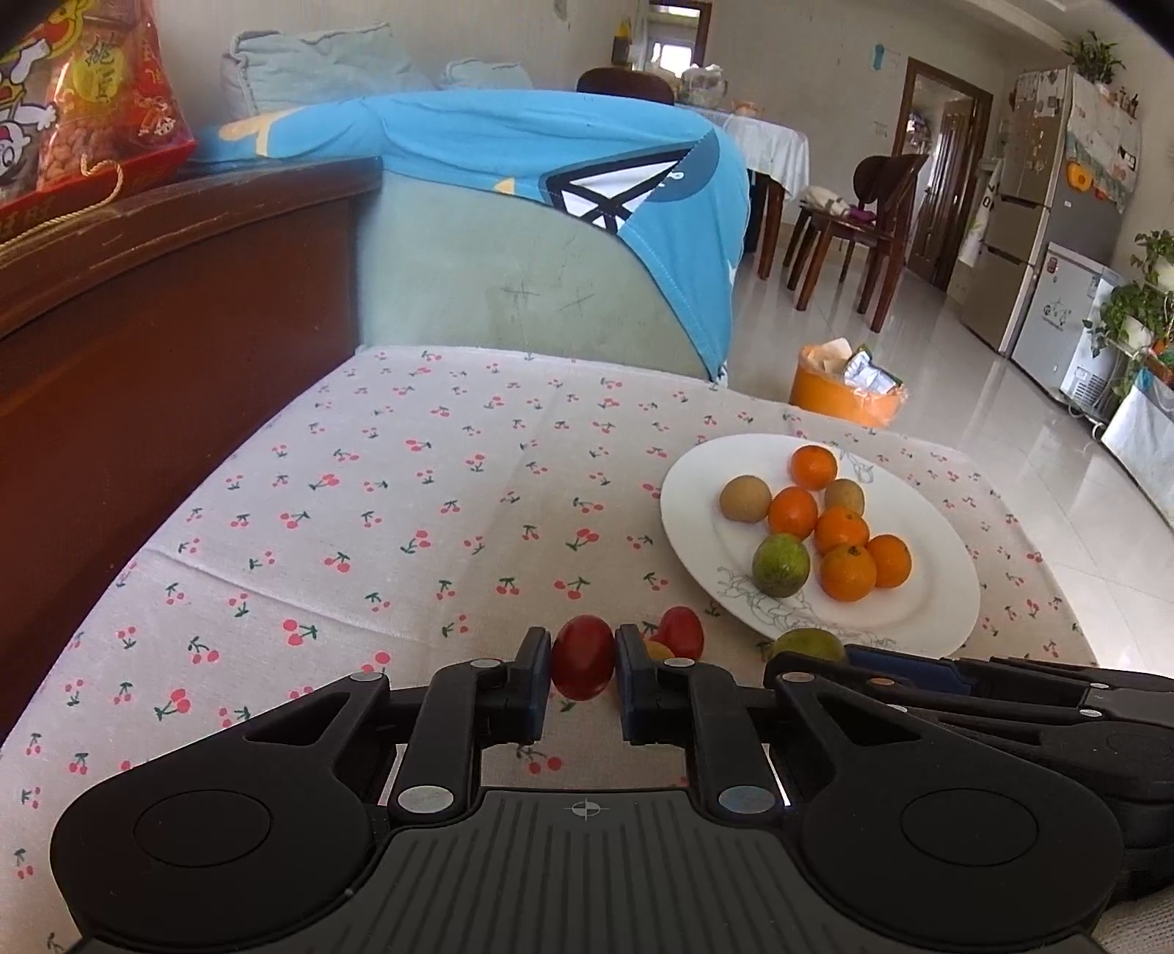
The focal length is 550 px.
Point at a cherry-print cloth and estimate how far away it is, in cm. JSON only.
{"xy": [434, 505], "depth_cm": 28.9}
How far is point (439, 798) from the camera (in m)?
0.061
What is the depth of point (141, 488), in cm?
23.0
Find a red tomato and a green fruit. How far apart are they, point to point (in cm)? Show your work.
Red tomato: pixel (585, 647), depth ≈ 13.8 cm
Green fruit: pixel (780, 568), depth ≈ 24.8 cm
Gap in the image plane ≈ 9.2 cm
Depth gap = 24.8 − 13.8 = 11.0 cm
Distance = √(gap in the image plane² + depth gap²) = √(9.2² + 11.0²) = 14.3 cm
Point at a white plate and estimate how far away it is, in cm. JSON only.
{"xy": [927, 617], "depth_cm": 25.3}
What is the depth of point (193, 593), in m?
0.210
